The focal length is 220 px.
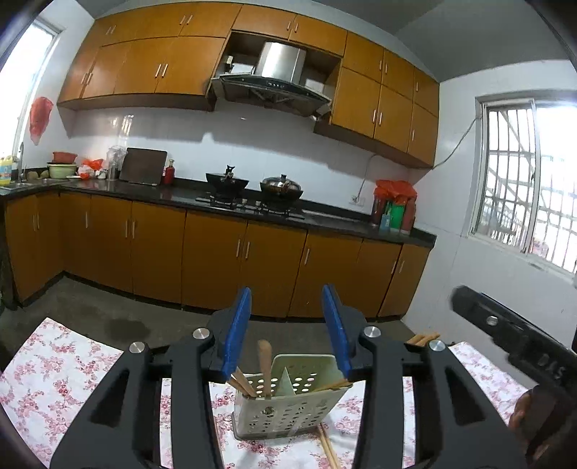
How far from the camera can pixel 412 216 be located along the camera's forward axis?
1.896 metres

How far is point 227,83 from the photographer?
1224 mm

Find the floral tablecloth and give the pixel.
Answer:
(54, 375)

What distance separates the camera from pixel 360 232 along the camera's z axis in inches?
59.08

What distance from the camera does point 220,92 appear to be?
1.431m

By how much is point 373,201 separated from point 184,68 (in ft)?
6.691

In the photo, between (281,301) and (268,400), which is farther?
(281,301)

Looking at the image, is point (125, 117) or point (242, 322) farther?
point (125, 117)

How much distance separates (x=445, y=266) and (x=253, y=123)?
2.006 m

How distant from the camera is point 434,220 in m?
1.691

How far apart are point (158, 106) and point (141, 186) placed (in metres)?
0.732

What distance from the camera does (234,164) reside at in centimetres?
175.1

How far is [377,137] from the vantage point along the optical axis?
155.1 centimetres

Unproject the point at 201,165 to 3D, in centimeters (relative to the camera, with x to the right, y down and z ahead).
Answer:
(-71.4, -57.6, 169.2)

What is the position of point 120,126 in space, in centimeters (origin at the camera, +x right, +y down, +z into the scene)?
(-153.2, -98.9, 143.4)

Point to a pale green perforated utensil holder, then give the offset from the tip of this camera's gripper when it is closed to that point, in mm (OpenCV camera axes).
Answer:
(288, 400), offset (1, 146, 62)

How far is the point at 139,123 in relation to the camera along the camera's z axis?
1.476m

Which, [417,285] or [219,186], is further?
[417,285]

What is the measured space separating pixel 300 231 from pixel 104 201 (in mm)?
1338
